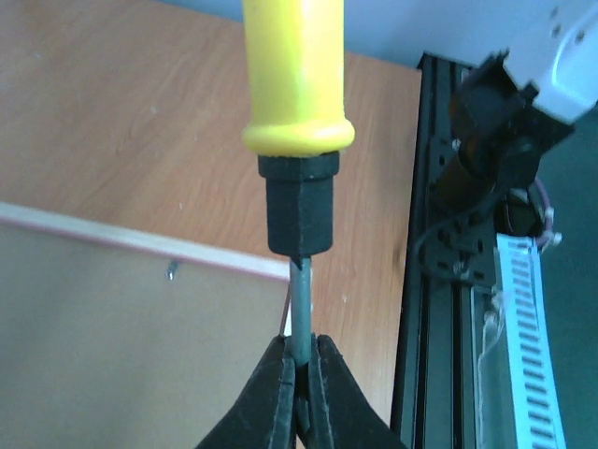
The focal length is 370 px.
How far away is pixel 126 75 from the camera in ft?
1.516

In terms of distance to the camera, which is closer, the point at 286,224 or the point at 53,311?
the point at 286,224

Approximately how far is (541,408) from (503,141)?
214mm

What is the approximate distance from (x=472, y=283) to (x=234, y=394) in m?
0.232

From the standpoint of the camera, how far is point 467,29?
54.9 cm

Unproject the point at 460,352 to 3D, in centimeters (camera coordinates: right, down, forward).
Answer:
(13.9, 10.7, 30.8)

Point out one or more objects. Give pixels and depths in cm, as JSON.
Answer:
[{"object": "yellow-handled screwdriver", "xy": [297, 76], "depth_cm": 5.7}]

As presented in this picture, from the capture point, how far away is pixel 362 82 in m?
0.521

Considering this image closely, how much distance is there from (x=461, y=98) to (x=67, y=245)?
1.186ft

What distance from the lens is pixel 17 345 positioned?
0.261m

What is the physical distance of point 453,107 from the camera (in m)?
0.325

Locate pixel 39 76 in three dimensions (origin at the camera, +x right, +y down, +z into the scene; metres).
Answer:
(-0.311, -0.181, 0.439)

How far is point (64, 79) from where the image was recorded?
0.441 m

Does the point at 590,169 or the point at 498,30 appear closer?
the point at 590,169

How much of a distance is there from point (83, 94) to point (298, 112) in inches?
18.54

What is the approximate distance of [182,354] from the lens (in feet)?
0.910

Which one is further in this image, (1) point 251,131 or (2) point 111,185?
(2) point 111,185

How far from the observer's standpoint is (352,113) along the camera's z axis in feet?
1.566
